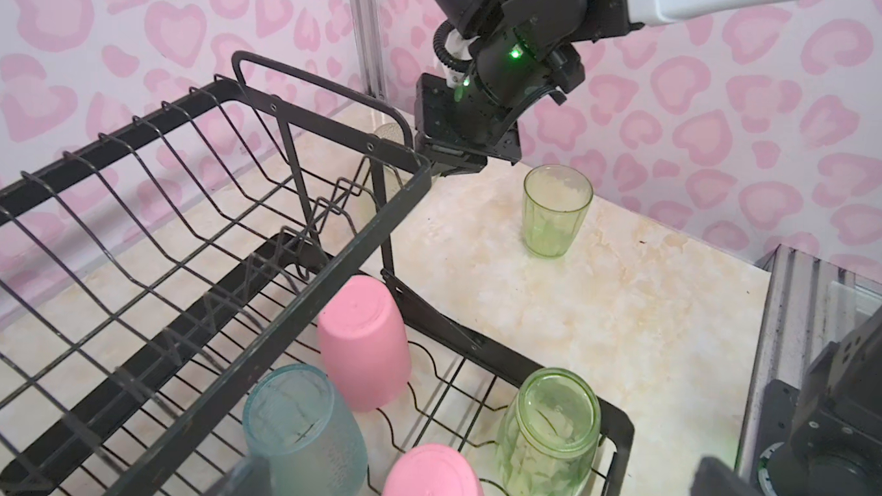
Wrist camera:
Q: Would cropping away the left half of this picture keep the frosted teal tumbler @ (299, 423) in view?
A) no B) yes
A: A) no
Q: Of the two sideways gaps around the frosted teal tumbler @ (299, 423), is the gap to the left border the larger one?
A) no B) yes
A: A) no
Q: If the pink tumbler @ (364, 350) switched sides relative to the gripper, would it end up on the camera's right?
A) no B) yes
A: B) yes
